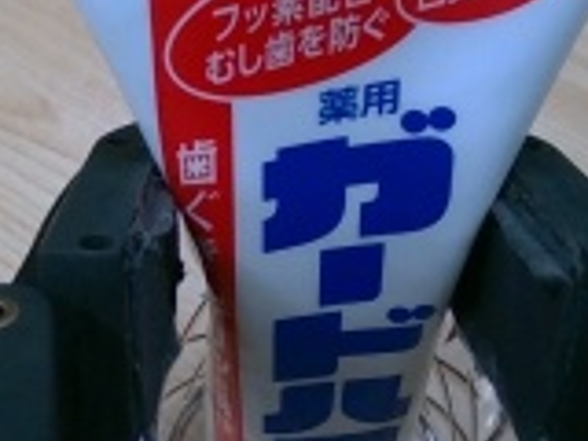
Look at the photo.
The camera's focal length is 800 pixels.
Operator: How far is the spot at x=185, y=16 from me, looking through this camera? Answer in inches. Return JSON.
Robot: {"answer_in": 2.6}
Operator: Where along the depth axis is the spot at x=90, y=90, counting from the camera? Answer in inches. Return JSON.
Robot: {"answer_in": 10.1}
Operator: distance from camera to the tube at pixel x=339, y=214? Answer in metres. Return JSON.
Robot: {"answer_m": 0.082}
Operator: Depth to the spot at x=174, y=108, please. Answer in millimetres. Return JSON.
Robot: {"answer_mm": 74}
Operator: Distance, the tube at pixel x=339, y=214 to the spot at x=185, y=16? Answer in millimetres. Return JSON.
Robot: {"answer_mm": 27}
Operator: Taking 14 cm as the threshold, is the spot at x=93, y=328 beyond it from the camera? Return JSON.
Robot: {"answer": false}
